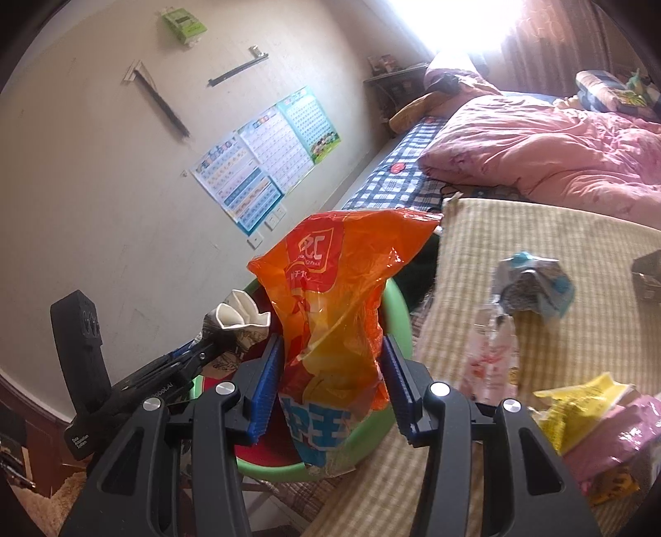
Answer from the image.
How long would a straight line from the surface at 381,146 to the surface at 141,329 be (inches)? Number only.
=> 101.9
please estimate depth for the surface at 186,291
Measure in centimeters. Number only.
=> 130.4
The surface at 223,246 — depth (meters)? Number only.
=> 1.431
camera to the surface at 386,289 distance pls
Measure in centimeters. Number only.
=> 20.0
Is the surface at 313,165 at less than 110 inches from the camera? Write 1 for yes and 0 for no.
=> 1
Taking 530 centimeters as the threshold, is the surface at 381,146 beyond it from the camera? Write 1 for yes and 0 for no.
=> 0
